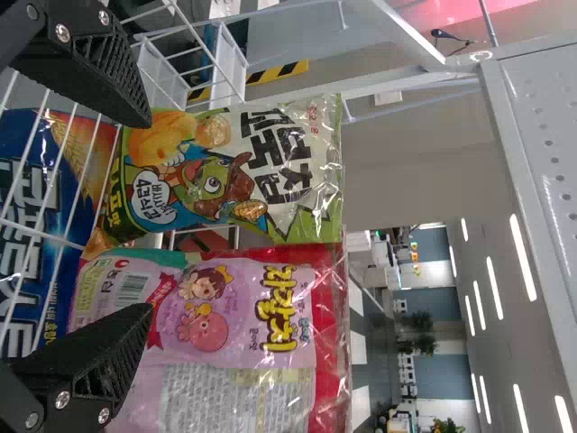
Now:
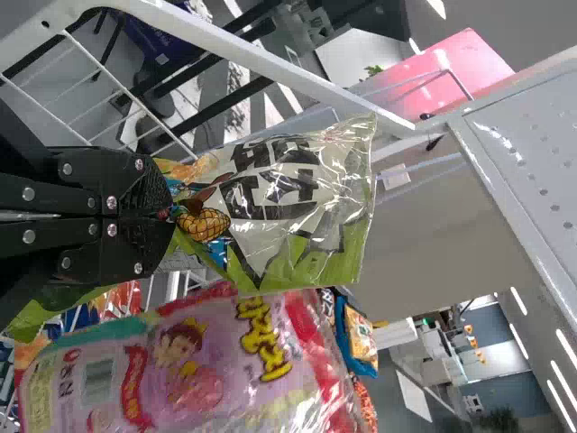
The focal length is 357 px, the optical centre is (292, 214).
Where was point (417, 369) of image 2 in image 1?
[361, 273]
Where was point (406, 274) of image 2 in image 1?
[375, 192]
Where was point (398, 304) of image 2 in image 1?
[361, 217]
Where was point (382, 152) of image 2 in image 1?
[405, 82]
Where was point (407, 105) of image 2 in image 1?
[419, 13]
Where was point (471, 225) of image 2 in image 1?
[448, 157]
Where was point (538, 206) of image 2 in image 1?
[545, 173]
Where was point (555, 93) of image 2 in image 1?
out of view
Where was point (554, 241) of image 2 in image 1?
[549, 210]
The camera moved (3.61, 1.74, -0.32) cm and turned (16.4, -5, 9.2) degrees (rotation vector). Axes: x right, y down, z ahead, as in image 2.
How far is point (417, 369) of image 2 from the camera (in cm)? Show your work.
Match in image 1: (361, 273)
Lens distortion: small
Corrected for the turn = (361, 273) rotated by (-16.4, 5, -9.2) degrees = (420, 372)
Shift in x = 420 - 417 = 3 px, too small to triangulate
Depth: about 644.7 cm
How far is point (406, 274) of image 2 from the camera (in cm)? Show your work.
Match in image 1: (375, 192)
Lens distortion: small
Corrected for the turn = (375, 192) rotated by (-16.4, 5, -9.2) degrees = (414, 280)
Shift in x = 414 - 406 = 8 px, too small to triangulate
Depth: about 161.7 cm
